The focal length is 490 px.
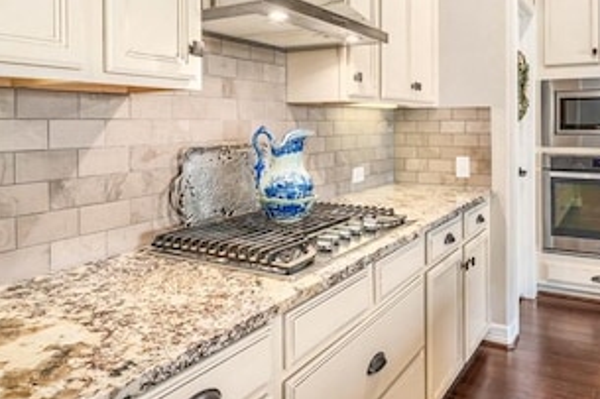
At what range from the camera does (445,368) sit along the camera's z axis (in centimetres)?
219

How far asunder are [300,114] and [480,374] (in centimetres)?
164

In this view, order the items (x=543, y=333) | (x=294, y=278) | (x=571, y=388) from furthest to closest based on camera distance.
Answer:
(x=543, y=333)
(x=571, y=388)
(x=294, y=278)

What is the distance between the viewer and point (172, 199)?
1.67 m

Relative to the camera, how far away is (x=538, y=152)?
3.47 meters

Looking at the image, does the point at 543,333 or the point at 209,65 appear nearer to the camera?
the point at 209,65

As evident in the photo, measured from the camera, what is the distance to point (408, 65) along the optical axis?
8.17 feet

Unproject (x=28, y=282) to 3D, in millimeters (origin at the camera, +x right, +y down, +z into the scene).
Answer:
(-639, 182, 1322)

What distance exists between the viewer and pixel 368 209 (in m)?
2.01

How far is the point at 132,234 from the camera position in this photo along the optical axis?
1572 millimetres

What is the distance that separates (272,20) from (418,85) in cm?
134

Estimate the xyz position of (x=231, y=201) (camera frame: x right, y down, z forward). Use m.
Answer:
(-0.24, -0.01, 1.88)

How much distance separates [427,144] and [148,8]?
212cm

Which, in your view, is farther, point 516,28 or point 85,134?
point 516,28

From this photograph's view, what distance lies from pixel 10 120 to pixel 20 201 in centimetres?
20

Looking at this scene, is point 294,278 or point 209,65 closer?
point 294,278

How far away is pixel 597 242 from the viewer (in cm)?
336

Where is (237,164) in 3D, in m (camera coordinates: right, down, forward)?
(-0.22, -0.15, 1.90)

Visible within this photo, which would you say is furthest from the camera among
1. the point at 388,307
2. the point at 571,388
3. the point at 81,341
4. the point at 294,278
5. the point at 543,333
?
the point at 543,333

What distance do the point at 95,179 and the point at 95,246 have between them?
0.18m

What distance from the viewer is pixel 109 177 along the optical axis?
1486 mm

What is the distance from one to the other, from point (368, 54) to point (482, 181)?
112 cm

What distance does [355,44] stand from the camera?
6.64 feet
